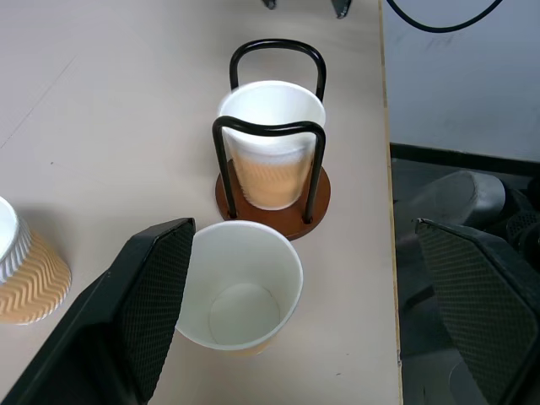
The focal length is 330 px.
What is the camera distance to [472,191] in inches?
15.06

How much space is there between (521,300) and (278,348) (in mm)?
201

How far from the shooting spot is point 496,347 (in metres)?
0.068

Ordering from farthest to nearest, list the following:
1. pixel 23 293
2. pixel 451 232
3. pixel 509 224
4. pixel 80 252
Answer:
pixel 509 224, pixel 80 252, pixel 23 293, pixel 451 232

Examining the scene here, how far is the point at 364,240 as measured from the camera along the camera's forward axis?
0.928 feet

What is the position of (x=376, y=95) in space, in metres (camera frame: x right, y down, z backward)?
(0.121, -0.124, -0.378)

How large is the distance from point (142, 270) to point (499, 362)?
0.075m

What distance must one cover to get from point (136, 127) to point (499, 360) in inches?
14.24

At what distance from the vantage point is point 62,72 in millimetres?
408

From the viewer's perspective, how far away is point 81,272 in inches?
10.59

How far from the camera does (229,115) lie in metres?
0.236

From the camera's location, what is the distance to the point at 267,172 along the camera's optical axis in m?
0.240

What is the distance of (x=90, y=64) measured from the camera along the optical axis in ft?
1.362

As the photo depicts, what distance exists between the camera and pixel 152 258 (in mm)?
71

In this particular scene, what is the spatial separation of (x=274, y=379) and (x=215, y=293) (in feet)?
0.237

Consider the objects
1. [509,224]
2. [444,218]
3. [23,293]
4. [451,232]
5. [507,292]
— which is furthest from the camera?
[444,218]

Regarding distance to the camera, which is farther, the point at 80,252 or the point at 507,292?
the point at 80,252

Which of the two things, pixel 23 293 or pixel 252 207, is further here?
pixel 252 207

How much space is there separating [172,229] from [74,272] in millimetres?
231

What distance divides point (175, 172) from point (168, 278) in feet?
0.836

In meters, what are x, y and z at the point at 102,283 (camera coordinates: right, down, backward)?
(-0.033, 0.016, -0.065)

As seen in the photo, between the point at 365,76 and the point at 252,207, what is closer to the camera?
the point at 252,207

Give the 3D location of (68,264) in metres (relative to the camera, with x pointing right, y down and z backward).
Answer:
(-0.167, 0.050, -0.273)
